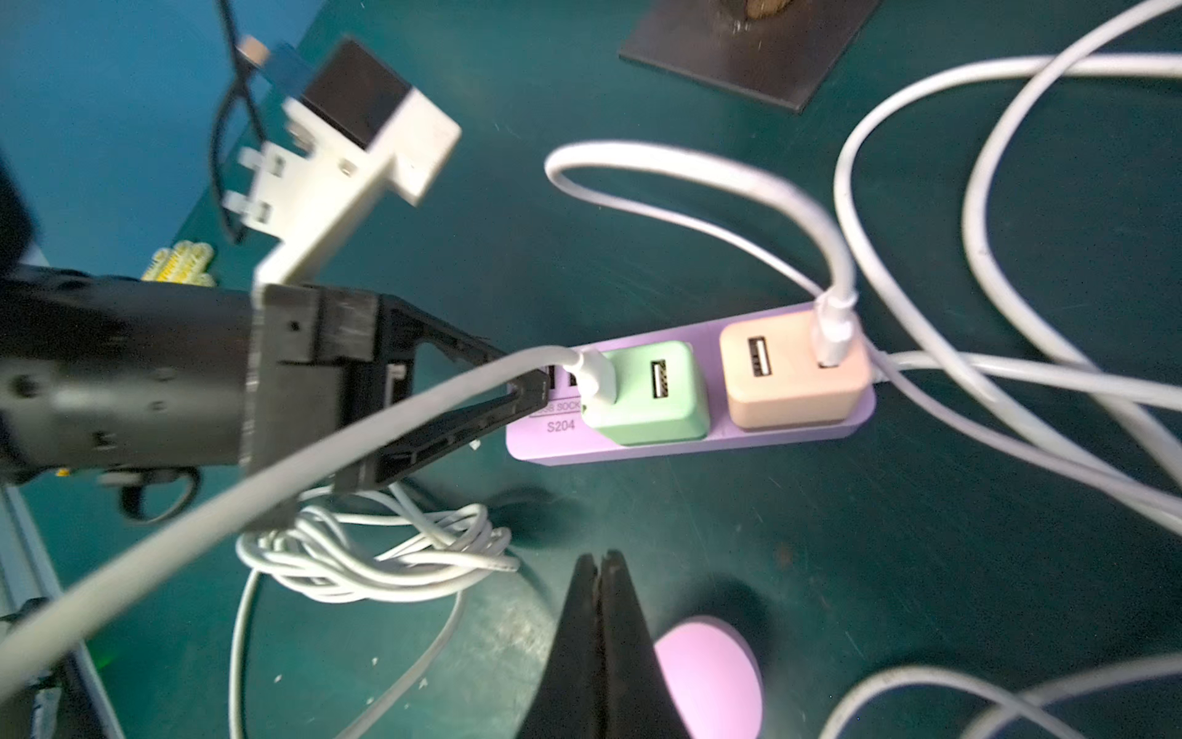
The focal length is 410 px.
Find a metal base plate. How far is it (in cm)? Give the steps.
Location: (769, 60)
Edges: (621, 56), (839, 56)
Size in the image = 839 - 621 = 218 px
Real size ~ 14.0 cm
Distance = focal length * real size / size in the image = 410 * 14.0 / 218 = 26.3 cm
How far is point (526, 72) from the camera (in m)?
0.338
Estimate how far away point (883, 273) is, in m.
0.182
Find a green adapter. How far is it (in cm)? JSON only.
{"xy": [659, 411], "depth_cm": 13.8}
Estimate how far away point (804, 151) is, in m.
0.231
